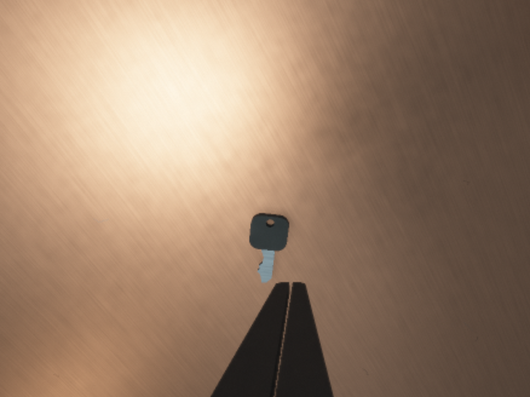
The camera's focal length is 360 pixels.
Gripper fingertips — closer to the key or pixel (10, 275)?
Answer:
key
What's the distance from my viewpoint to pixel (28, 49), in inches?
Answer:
6
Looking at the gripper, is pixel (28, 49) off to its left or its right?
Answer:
left
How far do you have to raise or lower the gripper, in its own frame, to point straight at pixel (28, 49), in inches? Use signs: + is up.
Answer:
3
